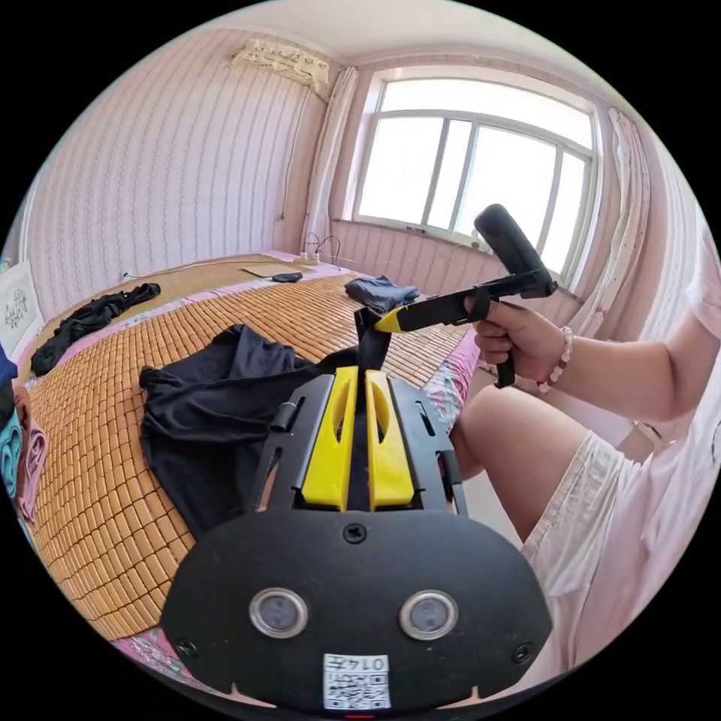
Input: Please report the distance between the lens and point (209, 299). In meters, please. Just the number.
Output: 0.708
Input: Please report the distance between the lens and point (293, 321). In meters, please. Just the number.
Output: 0.652
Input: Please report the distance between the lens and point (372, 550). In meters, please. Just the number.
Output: 0.041
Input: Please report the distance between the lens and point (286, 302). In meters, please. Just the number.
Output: 0.779
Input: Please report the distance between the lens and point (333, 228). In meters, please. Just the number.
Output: 1.918
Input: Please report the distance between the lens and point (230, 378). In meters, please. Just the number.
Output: 0.361
